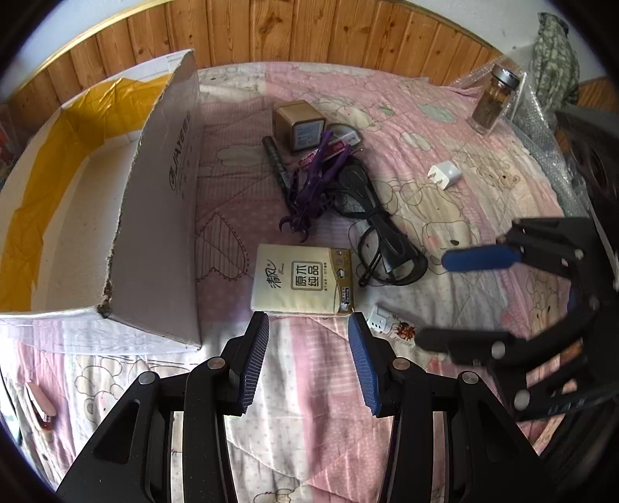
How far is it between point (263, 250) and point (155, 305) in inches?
3.73

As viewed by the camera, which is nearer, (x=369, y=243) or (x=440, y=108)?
(x=369, y=243)

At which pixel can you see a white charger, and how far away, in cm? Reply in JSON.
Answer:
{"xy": [445, 173], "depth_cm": 24.7}

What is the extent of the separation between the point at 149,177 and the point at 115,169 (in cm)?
21.8

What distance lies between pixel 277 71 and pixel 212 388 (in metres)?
0.524

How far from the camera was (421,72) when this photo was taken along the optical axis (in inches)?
19.39

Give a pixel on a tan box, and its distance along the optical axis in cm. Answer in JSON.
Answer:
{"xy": [299, 125], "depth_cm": 22.0}

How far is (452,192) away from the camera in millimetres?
264

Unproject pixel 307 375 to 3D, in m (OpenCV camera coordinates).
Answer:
(0.001, 0.086, 0.147)

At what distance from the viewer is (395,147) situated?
0.292 meters

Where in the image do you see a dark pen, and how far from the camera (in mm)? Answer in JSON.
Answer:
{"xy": [276, 162], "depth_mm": 228}

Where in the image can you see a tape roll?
(342, 130)

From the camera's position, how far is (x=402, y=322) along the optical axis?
0.549 feet

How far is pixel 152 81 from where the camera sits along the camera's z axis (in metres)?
0.180

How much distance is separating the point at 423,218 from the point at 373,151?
4.54 inches

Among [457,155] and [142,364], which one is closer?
[142,364]

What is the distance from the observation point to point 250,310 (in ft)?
0.564

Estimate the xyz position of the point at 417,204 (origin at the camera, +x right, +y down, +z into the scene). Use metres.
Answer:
(0.126, -0.054, 0.241)

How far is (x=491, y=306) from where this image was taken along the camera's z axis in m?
0.180

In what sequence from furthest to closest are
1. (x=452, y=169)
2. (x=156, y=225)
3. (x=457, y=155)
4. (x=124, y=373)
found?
1. (x=457, y=155)
2. (x=452, y=169)
3. (x=124, y=373)
4. (x=156, y=225)

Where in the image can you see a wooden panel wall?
(309, 31)

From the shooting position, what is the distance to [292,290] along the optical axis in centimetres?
16.3

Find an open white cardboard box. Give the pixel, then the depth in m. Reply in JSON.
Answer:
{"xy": [154, 201], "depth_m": 0.105}
